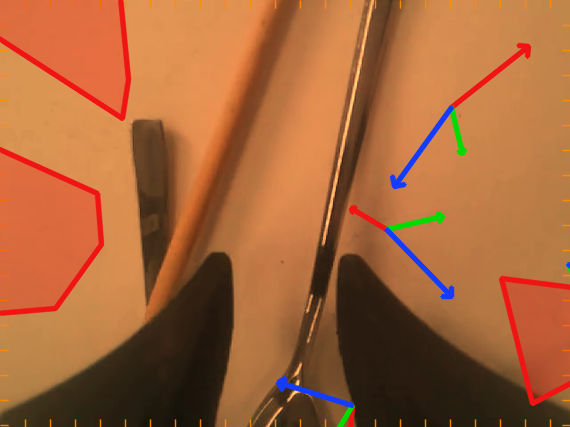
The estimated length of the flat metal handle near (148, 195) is 0.05 metres.
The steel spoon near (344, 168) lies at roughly 0.14 metres from the camera.
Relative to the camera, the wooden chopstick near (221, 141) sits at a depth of 0.14 metres.
